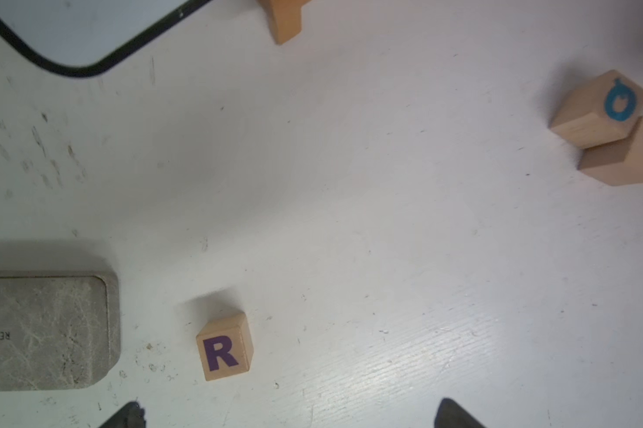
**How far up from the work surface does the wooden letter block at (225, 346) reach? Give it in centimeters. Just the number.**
2.9

